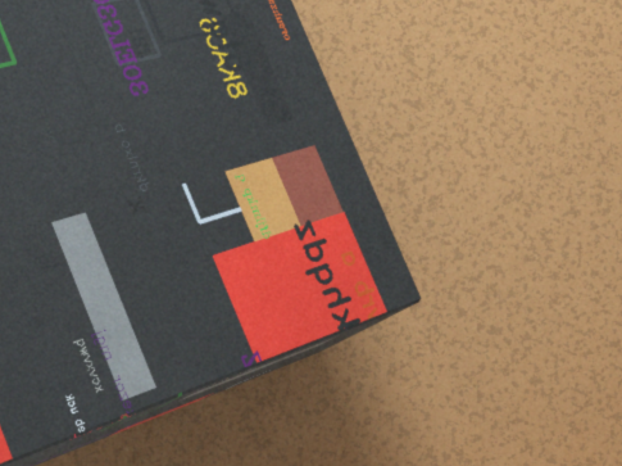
The actual distance between the spot at x=204, y=104 and the spot at x=445, y=402 is close to 5.4 inches.
The camera is separated from the spot at x=49, y=465 by 18.5 inches.
Comparing how far the spot at x=512, y=274 and the spot at x=250, y=240 are from the camera, the farther is the spot at x=512, y=274.
A string stretched from the spot at x=223, y=312 to the spot at x=512, y=274 would measure 5.2 inches.
In the comparison between the spot at x=384, y=376 and the spot at x=223, y=312, the closer to the camera is the spot at x=223, y=312.
